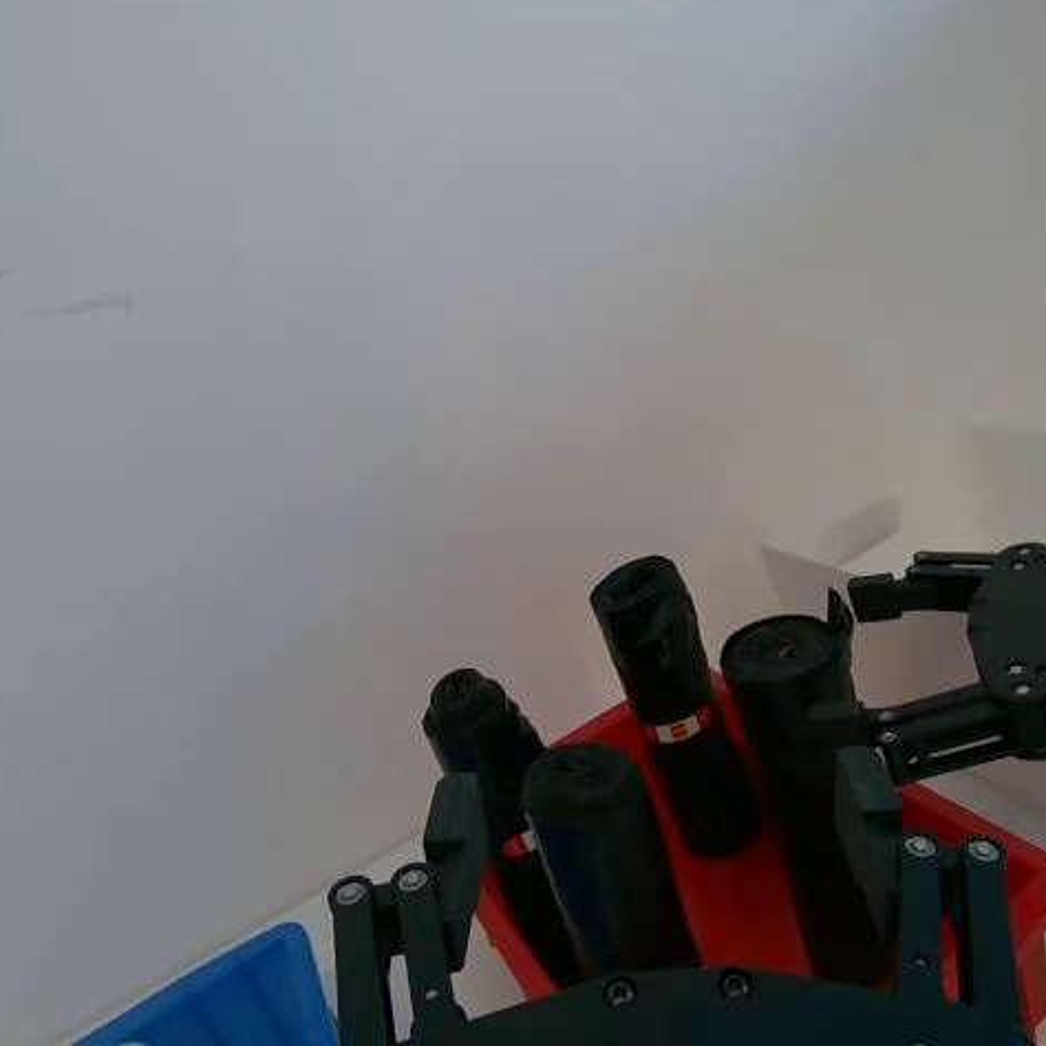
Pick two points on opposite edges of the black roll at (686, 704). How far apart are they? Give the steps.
True size ≈ 3.8 cm
Endpoints: (640, 722), (714, 694)
Apparent size = √((714 − 640)² + (722 − 694)²) = 79 px
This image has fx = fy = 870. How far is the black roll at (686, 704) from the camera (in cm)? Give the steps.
Depth = focal length × true size ÷ apparent size = 870 × 3.8 ÷ 79 = 41.8 cm
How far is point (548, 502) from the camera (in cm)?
54.3
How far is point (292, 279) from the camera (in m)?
0.450
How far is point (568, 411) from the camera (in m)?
0.539
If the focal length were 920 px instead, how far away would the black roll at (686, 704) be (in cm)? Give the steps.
Depth = focal length × true size ÷ apparent size = 920 × 3.8 ÷ 79 = 44.3 cm
